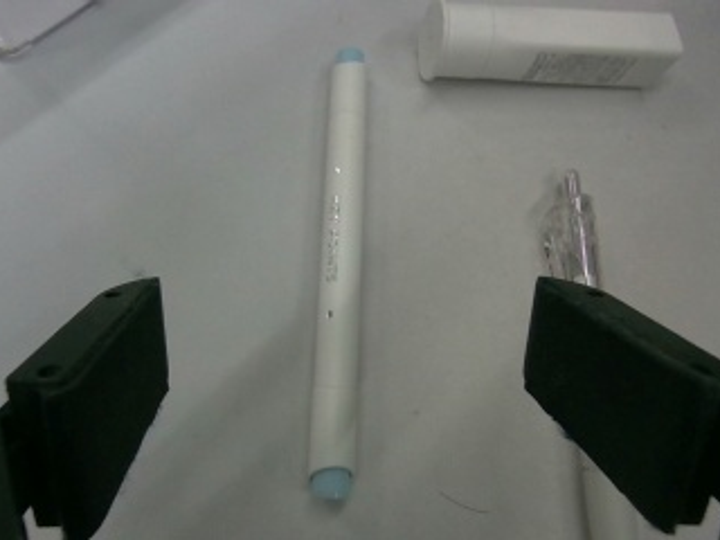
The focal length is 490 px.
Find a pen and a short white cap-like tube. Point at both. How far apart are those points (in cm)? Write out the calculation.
Pen: pixel (334, 437), depth: about 13.1 cm
Short white cap-like tube: pixel (455, 37), depth: about 16.4 cm
Gap across the image: about 13.1 cm
Depth gap = 16.4 - 13.1 = 3.3 cm
Distance = sqrt(gap across the image^2 + depth gap^2) = sqrt(13.1^2 + 3.3^2) = 13.5 cm
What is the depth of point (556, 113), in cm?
18.4
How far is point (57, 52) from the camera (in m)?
0.180
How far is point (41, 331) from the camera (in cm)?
14.6
